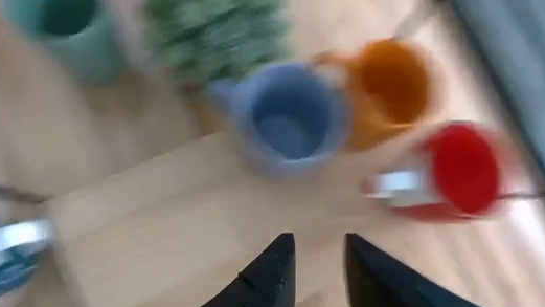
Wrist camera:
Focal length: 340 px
Edge to edge, the lavender-blue mug at [288, 110] spans 0.090 meters.
Measured point to point, the teal-green mug at [67, 24] and the lavender-blue mug at [288, 110] are 0.243 meters apart.
The lavender-blue mug at [288, 110] has a depth from the camera of 0.352 meters.
